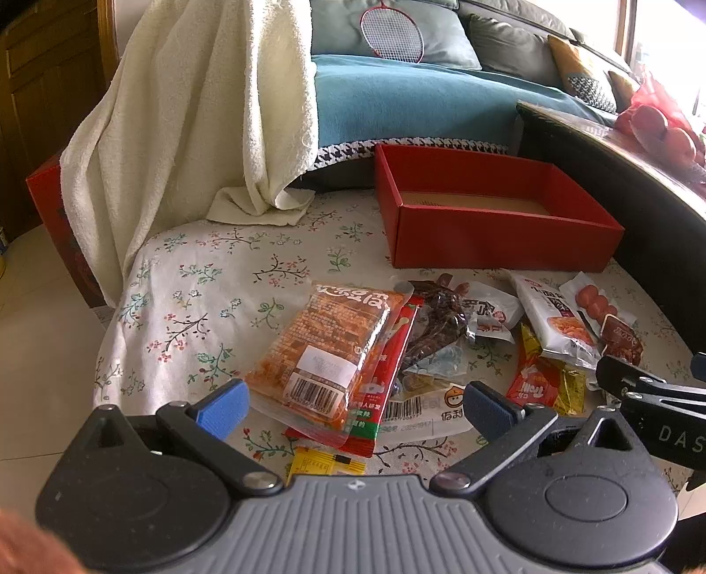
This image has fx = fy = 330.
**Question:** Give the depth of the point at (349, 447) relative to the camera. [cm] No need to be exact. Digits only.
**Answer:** 18

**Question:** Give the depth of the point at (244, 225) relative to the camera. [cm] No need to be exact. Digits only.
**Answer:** 37

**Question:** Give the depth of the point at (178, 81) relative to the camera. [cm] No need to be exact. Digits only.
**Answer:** 26

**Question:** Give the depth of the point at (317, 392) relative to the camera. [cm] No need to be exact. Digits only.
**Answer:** 20

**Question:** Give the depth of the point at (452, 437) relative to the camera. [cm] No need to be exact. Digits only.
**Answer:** 21

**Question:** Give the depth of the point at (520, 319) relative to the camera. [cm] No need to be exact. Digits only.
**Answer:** 27

